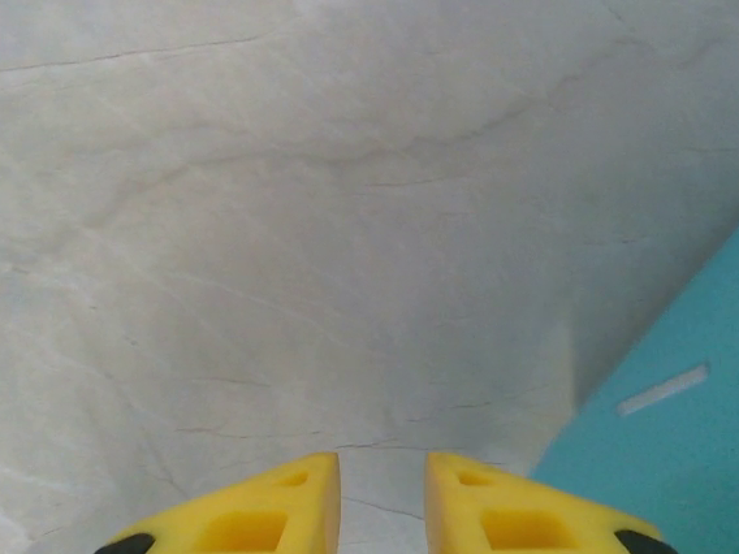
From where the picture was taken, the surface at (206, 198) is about 18.1 centimeters away.
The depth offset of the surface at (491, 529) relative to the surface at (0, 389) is -8.3 centimeters.
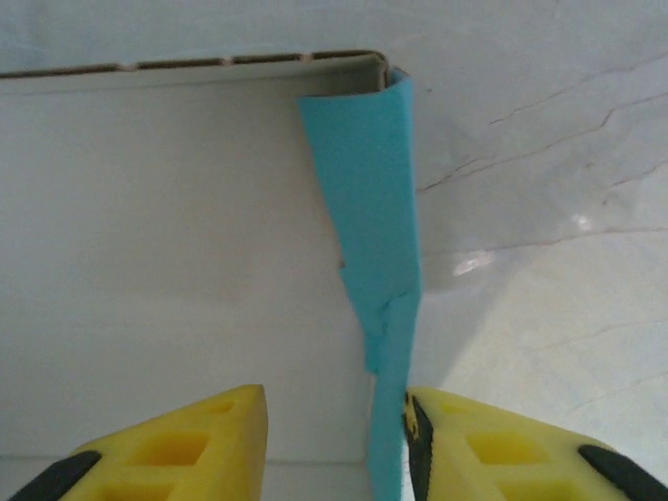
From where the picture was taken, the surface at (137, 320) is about 12.5 centimeters away.
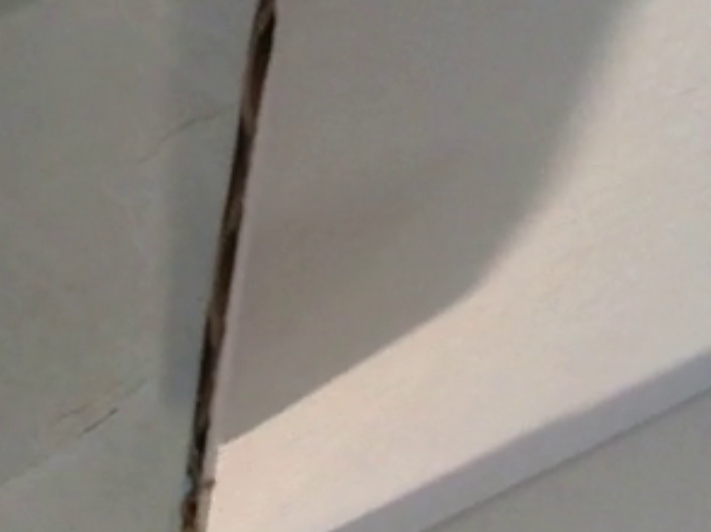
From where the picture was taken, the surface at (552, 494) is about 22.6 centimeters away.
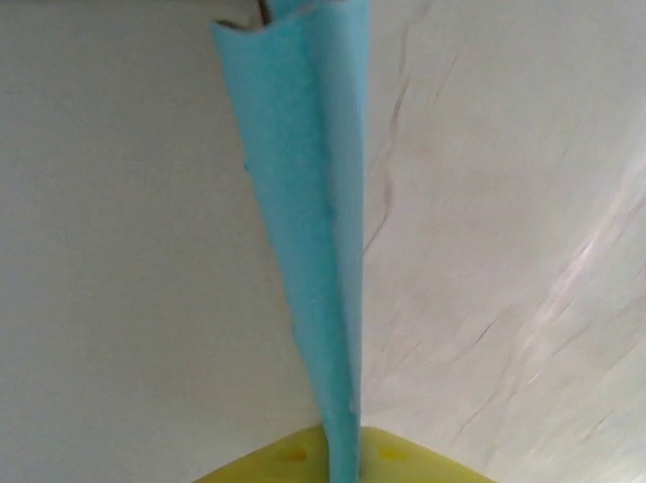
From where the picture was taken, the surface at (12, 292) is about 20.7 centimeters away.
